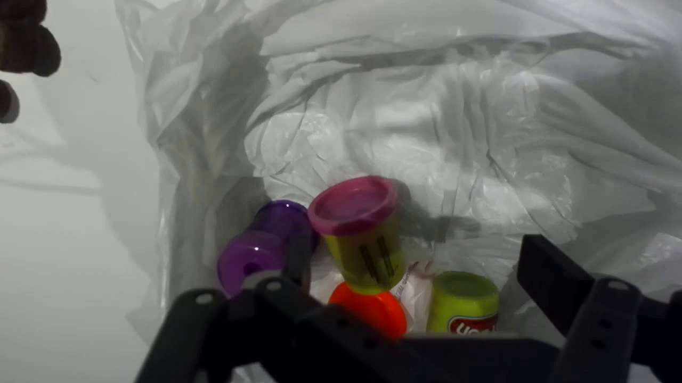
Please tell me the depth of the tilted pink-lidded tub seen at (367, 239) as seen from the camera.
19.8 cm
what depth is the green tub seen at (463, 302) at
21.8 cm
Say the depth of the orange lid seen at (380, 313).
24.1 cm
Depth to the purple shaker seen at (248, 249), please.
20.5 cm
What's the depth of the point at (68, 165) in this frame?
27.9 cm
